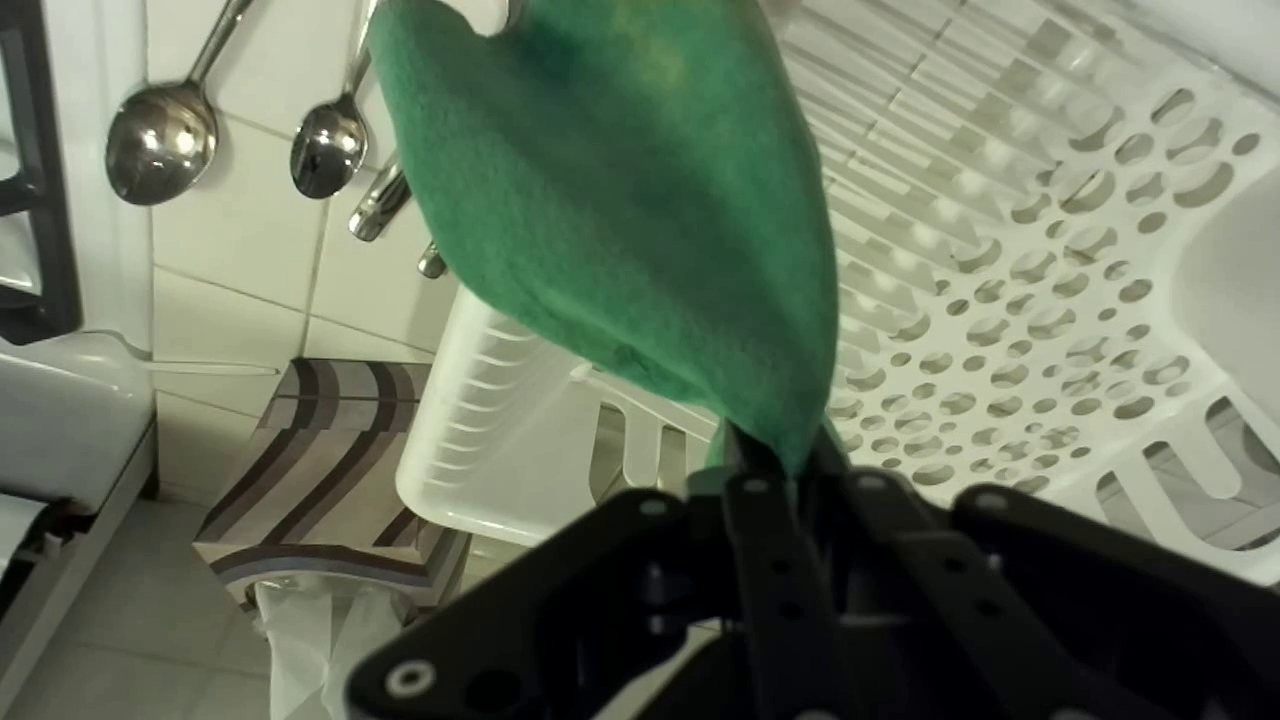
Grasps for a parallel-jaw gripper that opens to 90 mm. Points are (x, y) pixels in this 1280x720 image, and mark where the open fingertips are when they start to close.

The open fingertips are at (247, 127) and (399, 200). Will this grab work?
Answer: Yes

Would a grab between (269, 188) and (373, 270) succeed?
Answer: No

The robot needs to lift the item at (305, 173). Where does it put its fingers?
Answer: [[277, 114], [382, 177]]

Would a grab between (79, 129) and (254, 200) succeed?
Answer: Yes

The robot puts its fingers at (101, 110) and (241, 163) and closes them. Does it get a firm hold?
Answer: Yes

